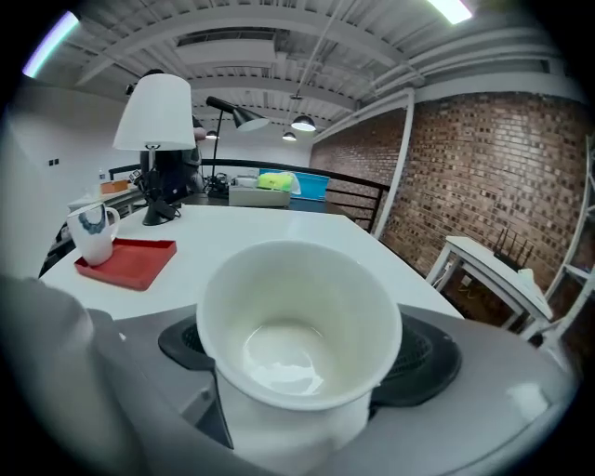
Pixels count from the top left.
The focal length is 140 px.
**depth of the empty white cup seen at column 298, row 320
Don't use digits.**
Twelve centimetres.

**What is the true 3D distance from the spot at column 348, row 126 to the empty white cup seen at column 298, row 320? Don't use digits.**
Four hundred sixty-seven centimetres.

**Farther one, the spot at column 362, row 154 or the spot at column 401, row 200?**
The spot at column 362, row 154.

**From the camera, how far is the spot at column 348, row 126? Don't use digits.**
Three hundred thirty-one centimetres.

